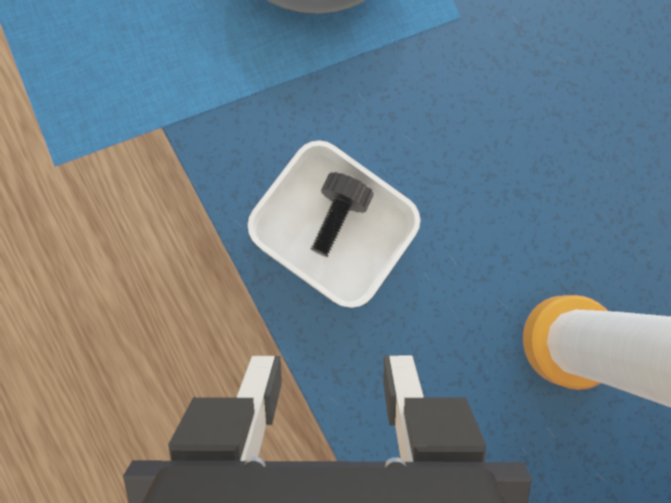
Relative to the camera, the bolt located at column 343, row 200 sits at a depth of four hundred six millimetres.
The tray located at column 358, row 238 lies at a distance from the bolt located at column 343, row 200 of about forty-nine millimetres.
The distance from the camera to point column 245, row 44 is four hundred fifty-four millimetres.
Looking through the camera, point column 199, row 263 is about one thousand thirty-seven millimetres away.
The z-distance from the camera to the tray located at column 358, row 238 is four hundred thirty-seven millimetres.
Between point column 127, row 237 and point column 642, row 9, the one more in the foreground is point column 642, row 9.
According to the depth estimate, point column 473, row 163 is four hundred fifty-seven millimetres from the camera.
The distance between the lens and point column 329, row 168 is four hundred forty-three millimetres.
